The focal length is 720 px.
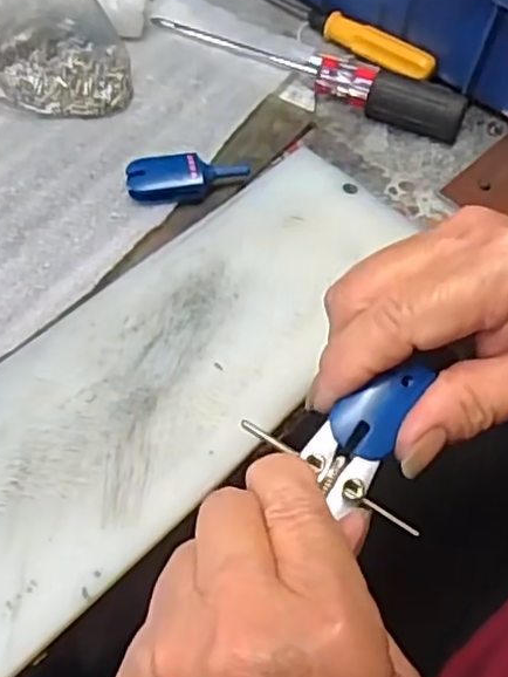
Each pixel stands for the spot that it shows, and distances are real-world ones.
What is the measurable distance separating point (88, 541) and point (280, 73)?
27.6 cm

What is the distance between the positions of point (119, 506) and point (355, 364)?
0.10m

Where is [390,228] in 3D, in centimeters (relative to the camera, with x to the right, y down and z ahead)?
(6.4, -5.1, 34.5)

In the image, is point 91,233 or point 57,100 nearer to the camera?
point 91,233

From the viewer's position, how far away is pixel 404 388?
8.53 inches

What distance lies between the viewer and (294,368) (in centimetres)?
29.0

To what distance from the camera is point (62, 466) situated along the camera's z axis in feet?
0.84

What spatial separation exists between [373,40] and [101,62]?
0.15m

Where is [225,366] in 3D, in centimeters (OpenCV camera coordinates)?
(-1.2, 1.1, 28.8)

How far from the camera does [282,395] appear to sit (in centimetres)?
28.4

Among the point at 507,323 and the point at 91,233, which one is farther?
the point at 91,233

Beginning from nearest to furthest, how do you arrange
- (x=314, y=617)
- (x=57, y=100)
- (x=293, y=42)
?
(x=314, y=617)
(x=57, y=100)
(x=293, y=42)

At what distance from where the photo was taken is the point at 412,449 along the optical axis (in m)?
0.21

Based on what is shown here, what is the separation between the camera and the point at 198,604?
16.8 cm

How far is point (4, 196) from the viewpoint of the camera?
0.33 meters

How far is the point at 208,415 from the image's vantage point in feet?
0.90

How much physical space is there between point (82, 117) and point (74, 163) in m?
0.03

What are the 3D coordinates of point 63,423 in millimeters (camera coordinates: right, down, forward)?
(-71, 32, 266)

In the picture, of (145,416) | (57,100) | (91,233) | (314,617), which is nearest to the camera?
(314,617)

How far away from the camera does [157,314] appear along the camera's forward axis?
299mm

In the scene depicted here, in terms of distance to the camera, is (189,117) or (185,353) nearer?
(185,353)

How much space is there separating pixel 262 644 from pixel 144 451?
0.394ft

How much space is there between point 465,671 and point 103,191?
0.27 m
